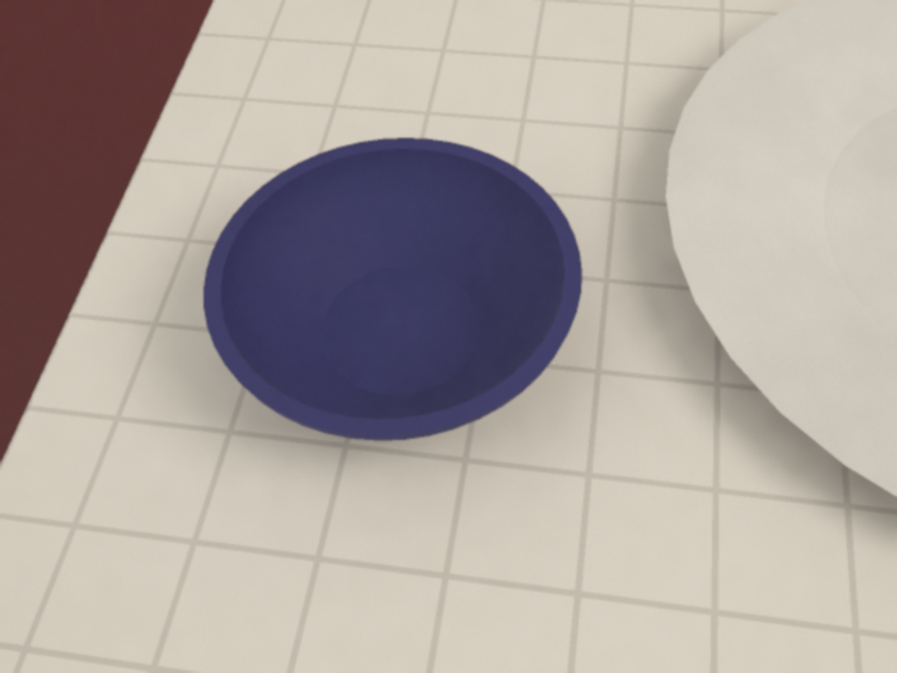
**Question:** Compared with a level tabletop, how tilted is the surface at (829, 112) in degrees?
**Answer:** 20 deg

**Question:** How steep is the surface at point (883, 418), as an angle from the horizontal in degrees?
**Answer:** 10 deg

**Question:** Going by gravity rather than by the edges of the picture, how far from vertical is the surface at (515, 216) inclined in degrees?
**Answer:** 34 deg

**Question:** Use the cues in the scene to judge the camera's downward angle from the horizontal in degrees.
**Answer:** 55 deg

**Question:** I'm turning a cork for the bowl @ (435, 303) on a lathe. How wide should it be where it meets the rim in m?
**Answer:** 0.090 m

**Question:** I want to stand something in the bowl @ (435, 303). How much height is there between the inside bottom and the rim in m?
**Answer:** 0.026 m

